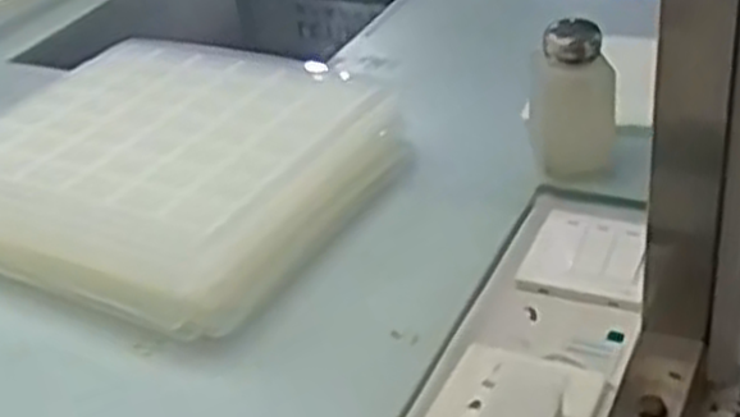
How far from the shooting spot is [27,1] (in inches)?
47.49

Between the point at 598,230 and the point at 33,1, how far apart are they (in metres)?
0.790

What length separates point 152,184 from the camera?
0.709 m

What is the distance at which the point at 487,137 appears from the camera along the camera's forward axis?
41.79 inches

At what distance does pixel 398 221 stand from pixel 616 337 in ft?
0.653

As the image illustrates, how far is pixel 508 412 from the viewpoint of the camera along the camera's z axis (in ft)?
1.874

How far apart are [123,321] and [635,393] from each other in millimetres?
327

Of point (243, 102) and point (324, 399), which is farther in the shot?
point (243, 102)

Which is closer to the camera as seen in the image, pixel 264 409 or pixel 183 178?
pixel 264 409

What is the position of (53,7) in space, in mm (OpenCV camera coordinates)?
(-380, -242, 1248)

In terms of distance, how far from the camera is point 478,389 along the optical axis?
0.582m

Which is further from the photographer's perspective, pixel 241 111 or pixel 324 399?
pixel 241 111

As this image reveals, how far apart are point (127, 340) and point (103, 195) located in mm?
108

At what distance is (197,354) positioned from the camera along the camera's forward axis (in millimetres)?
639

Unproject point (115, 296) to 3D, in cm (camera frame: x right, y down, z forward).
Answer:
(-16.8, 5.8, 69.0)

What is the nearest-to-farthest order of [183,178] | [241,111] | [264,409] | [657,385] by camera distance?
[657,385] < [264,409] < [183,178] < [241,111]

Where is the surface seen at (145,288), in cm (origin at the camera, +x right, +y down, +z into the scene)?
(-14.6, 5.2, 67.6)

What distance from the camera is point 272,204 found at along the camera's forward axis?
68.1 centimetres

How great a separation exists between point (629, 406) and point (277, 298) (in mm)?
244

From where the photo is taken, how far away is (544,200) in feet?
2.467

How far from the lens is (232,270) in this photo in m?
0.630

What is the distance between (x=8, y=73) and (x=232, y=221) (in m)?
0.522

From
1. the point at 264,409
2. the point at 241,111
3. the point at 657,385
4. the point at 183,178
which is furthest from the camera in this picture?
the point at 241,111
